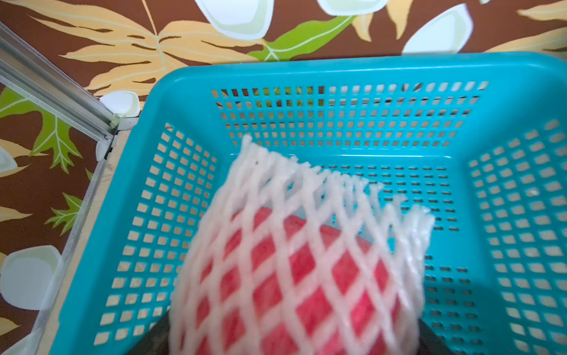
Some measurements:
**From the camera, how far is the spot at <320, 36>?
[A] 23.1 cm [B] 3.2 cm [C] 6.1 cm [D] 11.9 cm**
A

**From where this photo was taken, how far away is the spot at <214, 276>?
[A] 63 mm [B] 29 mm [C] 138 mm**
A

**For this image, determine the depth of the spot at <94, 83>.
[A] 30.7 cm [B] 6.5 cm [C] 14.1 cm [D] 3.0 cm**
A

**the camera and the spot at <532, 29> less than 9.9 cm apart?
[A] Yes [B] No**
B

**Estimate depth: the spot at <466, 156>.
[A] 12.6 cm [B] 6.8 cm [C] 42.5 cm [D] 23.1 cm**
D

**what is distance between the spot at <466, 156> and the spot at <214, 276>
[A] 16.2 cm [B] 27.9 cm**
B

